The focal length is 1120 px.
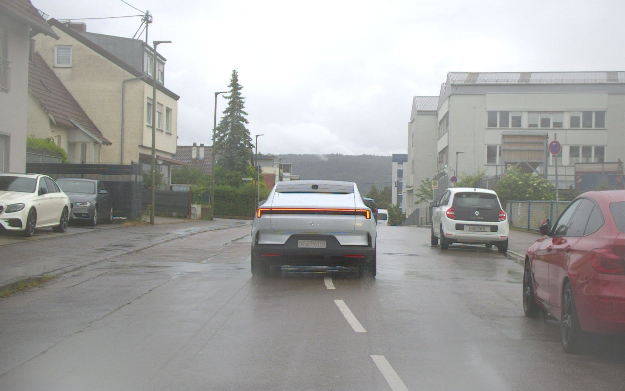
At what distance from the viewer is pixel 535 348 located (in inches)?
411

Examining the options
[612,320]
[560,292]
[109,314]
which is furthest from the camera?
[109,314]

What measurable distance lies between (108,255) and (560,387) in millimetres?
13696

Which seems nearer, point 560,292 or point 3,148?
point 560,292

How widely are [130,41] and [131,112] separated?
404 centimetres

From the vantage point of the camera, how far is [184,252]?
2321 centimetres

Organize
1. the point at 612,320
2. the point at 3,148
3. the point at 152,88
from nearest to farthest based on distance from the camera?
the point at 612,320 → the point at 3,148 → the point at 152,88

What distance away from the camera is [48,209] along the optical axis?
1024 inches

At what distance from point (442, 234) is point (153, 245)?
8.40 m

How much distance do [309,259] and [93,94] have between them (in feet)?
132

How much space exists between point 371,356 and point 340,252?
6800 mm

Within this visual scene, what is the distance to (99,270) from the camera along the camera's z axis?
61.2 ft

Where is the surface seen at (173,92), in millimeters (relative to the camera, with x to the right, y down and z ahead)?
(-7411, -5309, 60449)

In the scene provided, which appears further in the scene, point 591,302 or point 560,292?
point 560,292

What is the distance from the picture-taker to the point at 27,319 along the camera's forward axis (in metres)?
12.2

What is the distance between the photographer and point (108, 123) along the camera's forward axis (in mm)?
54556

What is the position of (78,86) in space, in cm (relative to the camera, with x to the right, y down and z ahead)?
(-1134, -509, 5462)

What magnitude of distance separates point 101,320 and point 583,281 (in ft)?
17.1

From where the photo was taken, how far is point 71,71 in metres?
54.7

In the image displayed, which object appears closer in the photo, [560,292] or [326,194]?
[560,292]

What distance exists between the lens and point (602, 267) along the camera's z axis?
9392 millimetres

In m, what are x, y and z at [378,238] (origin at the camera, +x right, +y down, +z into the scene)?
(1.01, 0.69, 16.61)

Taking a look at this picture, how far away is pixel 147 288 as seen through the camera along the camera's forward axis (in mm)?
15365
